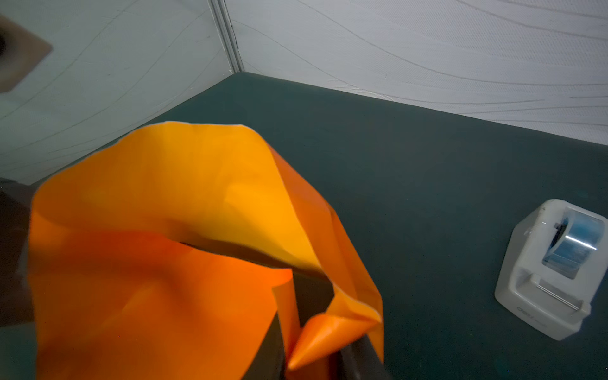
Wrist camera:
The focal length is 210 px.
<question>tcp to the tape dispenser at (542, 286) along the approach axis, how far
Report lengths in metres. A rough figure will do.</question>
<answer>0.07 m</answer>
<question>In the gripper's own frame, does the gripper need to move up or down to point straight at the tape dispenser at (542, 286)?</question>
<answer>Down</answer>
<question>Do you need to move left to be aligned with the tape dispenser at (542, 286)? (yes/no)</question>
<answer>No</answer>
